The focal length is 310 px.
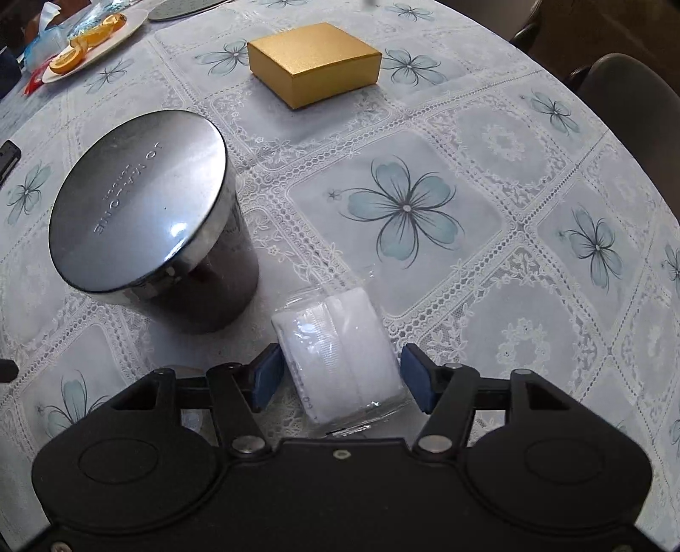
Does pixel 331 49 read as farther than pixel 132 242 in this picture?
Yes

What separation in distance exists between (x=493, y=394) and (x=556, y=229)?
0.195 meters

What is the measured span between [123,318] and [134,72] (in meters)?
0.304

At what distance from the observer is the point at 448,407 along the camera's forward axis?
7.1 centimetres

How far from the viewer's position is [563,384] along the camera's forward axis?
171 mm

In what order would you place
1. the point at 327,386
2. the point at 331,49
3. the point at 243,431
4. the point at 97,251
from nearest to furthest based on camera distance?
the point at 243,431
the point at 97,251
the point at 327,386
the point at 331,49

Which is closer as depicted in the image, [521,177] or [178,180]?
[178,180]

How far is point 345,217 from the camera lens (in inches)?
7.89

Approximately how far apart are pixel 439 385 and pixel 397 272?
102 mm

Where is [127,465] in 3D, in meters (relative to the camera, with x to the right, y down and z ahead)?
(-0.041, 0.035, 0.042)

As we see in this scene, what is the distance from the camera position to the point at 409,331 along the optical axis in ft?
0.582

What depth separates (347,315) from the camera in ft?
0.506

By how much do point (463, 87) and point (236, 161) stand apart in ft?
0.773

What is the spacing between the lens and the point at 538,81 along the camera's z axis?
11.86 inches

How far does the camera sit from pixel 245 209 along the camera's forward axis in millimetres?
197

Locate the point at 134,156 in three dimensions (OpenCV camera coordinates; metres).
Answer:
(-0.079, -0.046, 0.096)

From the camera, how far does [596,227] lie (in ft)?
0.727

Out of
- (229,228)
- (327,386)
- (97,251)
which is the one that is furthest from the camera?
(327,386)

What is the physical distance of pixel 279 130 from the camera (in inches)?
8.81

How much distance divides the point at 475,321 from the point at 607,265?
15.8cm

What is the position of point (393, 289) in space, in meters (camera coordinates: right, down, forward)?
(0.030, 0.007, 0.186)

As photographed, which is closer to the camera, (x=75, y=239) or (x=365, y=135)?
(x=75, y=239)

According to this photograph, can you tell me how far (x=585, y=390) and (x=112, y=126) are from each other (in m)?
0.463
